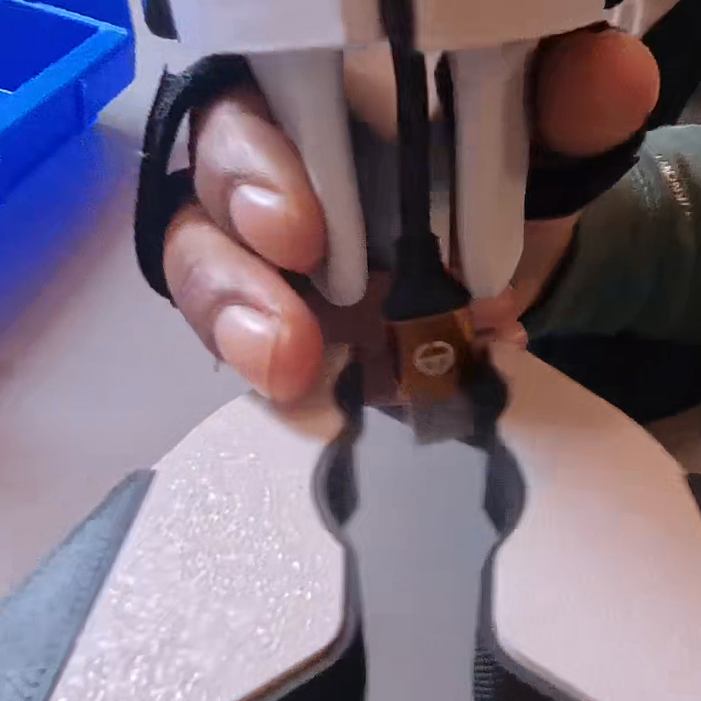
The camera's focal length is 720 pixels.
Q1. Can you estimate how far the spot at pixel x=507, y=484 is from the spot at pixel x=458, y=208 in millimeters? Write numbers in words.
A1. forty-one millimetres

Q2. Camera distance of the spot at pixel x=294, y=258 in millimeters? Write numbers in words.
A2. one hundred seven millimetres

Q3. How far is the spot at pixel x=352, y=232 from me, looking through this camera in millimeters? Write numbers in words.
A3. one hundred seven millimetres

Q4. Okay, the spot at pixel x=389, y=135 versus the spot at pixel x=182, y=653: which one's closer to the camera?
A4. the spot at pixel x=182, y=653

